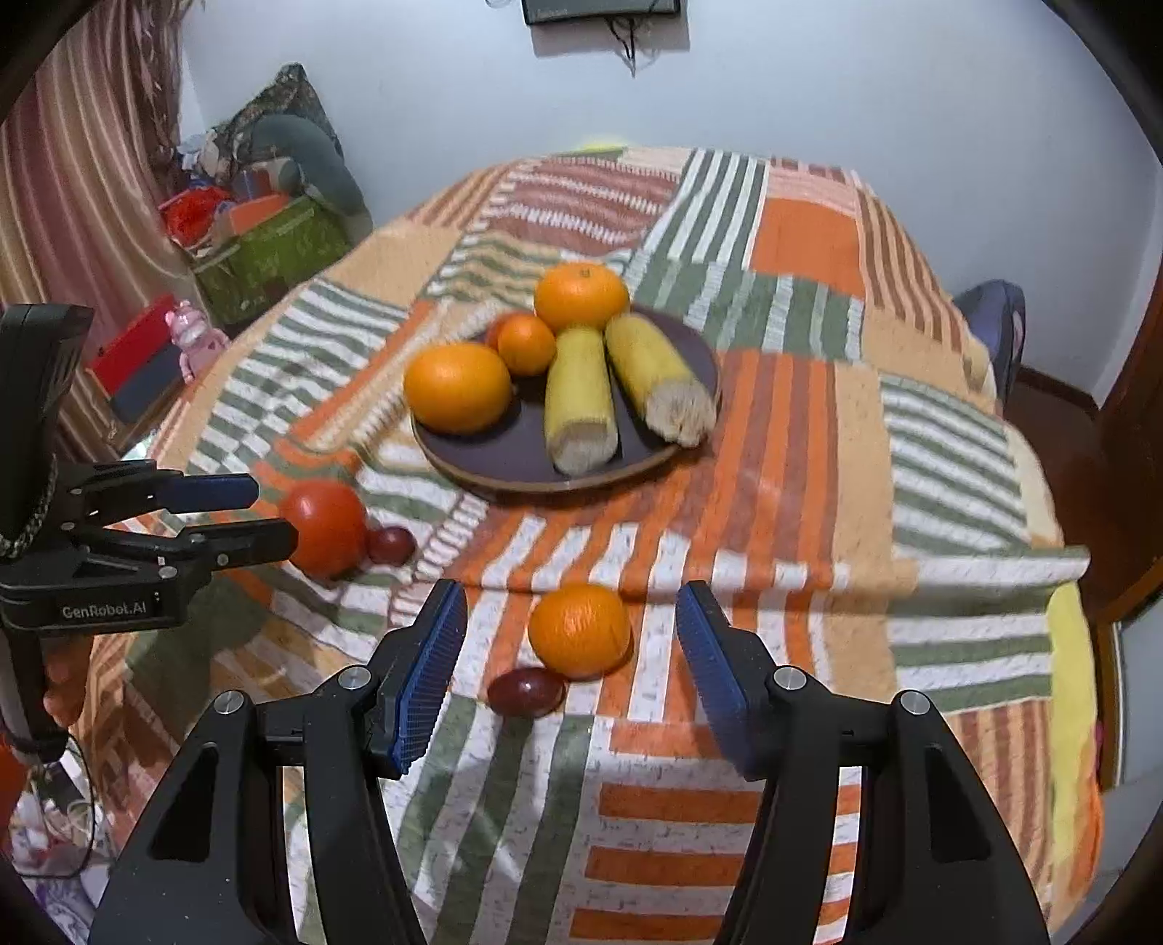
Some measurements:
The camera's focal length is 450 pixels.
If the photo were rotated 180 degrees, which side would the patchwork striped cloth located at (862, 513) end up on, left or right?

left

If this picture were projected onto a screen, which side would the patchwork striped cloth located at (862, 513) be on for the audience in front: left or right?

right

